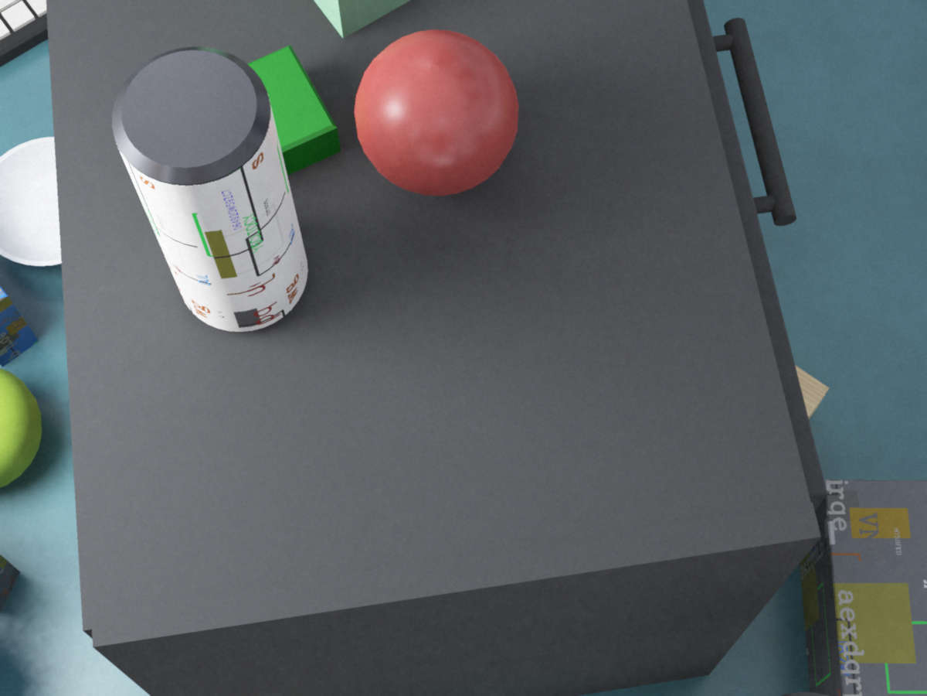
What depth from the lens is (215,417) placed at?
23.94 inches

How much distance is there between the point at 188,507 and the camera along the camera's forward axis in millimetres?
594

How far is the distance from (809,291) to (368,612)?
0.47m

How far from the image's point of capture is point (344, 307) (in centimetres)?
62.6

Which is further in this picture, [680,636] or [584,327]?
[680,636]

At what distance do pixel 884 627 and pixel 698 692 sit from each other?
0.391 ft

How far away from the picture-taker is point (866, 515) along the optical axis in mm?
820

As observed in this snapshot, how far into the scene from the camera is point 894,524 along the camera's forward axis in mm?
818

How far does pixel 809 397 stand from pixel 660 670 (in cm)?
18.7

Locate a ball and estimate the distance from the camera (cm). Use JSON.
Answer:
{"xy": [436, 113], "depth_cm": 58.8}

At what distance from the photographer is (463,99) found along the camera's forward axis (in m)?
0.59

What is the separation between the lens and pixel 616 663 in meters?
0.78

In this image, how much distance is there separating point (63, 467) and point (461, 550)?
0.41m

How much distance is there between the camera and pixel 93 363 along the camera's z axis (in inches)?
24.29

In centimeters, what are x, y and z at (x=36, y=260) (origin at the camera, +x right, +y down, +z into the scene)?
(-26.5, -5.4, 94.8)

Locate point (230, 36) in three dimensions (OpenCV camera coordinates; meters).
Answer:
(-0.103, -0.138, 0.675)

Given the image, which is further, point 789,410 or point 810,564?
point 810,564

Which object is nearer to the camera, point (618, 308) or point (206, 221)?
point (206, 221)
